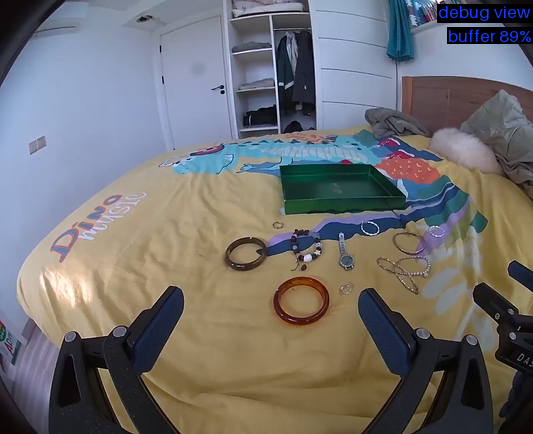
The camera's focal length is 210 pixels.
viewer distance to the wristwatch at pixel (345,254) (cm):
33.2
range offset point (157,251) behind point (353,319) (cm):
13.1
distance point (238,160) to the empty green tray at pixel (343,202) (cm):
51.2
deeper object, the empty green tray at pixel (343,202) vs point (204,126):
point (204,126)
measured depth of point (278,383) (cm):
17.7
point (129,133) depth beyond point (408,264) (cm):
137.1
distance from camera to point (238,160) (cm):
79.0
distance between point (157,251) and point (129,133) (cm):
212.9
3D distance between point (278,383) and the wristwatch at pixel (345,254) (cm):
23.2
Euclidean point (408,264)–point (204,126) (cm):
250.0
